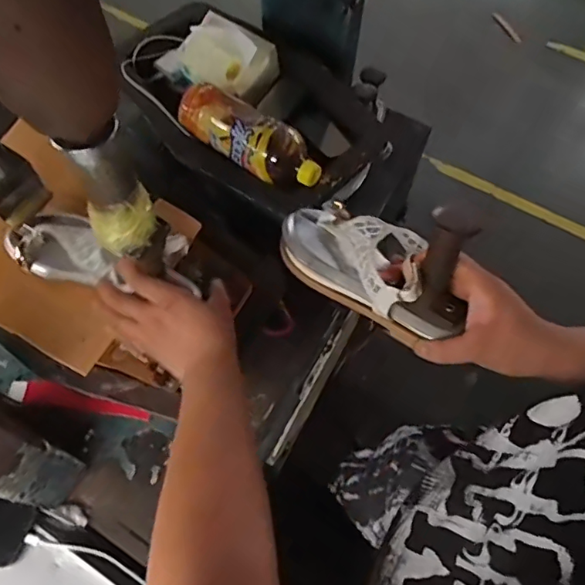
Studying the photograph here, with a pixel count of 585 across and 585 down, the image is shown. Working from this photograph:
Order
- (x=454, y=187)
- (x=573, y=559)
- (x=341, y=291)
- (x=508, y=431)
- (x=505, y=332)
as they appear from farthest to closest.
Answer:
1. (x=454, y=187)
2. (x=341, y=291)
3. (x=505, y=332)
4. (x=508, y=431)
5. (x=573, y=559)

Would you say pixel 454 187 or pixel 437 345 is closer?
pixel 437 345

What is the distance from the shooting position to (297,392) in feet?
3.003

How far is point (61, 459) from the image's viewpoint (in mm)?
590

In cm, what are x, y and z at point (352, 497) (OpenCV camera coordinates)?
(9.3, 31.9, 81.0)

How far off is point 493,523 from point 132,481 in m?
0.516

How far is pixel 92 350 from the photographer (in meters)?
0.568

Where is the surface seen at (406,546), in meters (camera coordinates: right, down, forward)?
(0.076, 0.170, 0.348)

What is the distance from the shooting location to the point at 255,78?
2.640 feet

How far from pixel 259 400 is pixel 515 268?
150.6 cm

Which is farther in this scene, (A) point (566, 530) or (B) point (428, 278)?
(B) point (428, 278)

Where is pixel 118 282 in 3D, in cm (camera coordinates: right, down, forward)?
(-18.3, -1.0, 54.9)

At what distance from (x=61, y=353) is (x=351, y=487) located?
0.488 meters

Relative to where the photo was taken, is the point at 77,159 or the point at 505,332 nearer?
the point at 77,159

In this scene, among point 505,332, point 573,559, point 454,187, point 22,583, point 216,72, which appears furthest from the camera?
point 454,187

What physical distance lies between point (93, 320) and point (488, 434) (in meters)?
0.423

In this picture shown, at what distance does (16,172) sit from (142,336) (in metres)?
0.208

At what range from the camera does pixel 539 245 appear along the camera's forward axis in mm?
1855

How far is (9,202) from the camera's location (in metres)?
0.535

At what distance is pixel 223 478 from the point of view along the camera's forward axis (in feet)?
1.282

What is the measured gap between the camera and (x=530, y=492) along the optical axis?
28.0 cm

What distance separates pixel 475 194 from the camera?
1847 mm

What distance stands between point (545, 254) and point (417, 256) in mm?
1610
